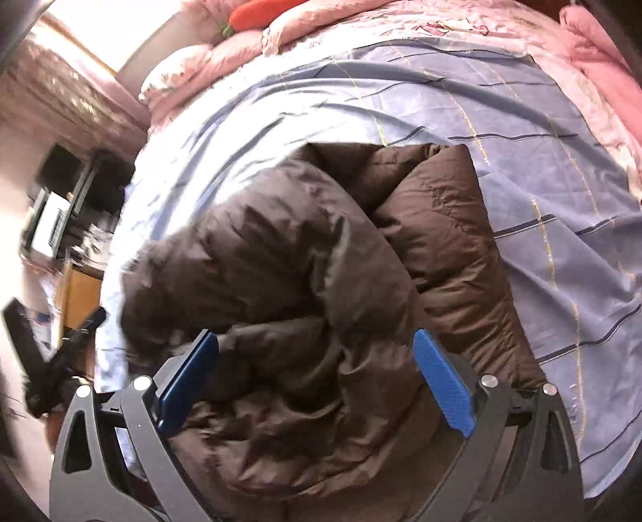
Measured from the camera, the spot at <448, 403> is 69 mm away.
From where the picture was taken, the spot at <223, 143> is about 519 mm away.
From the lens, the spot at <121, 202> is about 1488 mm away.
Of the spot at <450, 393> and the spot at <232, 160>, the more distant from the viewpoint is the spot at <232, 160>.
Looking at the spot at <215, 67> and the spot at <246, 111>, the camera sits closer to the spot at <246, 111>.
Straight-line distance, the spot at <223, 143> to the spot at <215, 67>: 594 mm.
